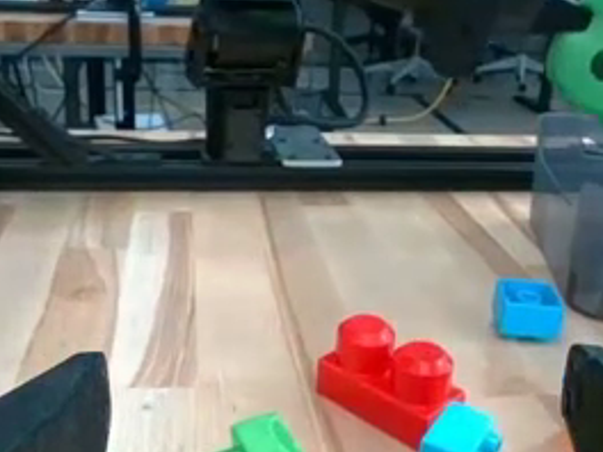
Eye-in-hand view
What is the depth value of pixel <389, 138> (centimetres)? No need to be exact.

approximately 73cm

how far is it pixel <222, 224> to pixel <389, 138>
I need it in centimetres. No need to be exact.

approximately 24cm

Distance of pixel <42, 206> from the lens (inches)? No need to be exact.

approximately 22in

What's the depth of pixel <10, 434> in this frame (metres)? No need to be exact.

approximately 0.08m

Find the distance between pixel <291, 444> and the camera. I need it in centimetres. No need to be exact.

approximately 27cm

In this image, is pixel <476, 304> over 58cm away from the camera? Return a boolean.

false

